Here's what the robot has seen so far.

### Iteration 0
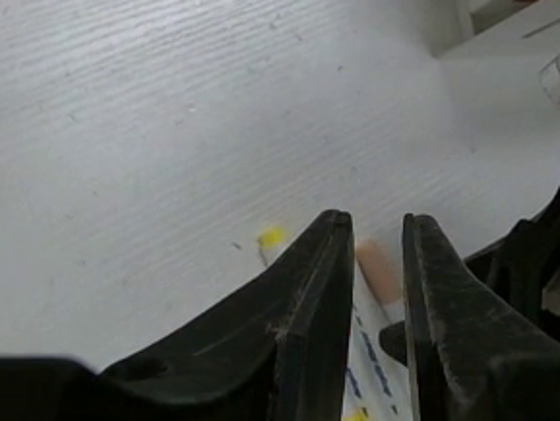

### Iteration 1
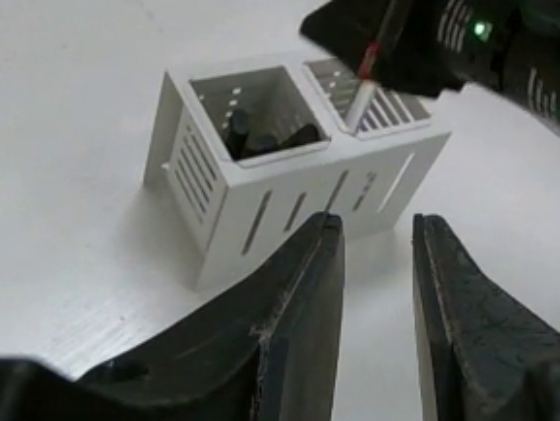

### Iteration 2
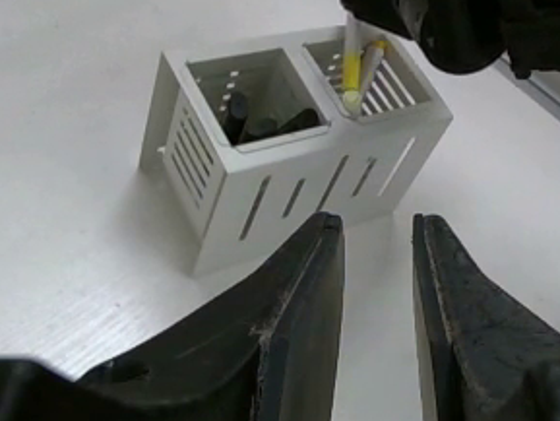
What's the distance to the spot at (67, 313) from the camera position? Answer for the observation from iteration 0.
The spot at (67, 313) sits about 333 mm away.

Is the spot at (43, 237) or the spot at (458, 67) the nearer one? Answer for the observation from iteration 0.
Closer: the spot at (43, 237)

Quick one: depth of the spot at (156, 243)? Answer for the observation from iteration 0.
Roughly 344 mm from the viewpoint.

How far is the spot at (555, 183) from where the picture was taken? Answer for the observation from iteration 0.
Looks like 399 mm.

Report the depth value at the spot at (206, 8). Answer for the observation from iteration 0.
Estimated at 358 mm.

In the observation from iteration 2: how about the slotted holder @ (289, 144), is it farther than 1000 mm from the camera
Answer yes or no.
no

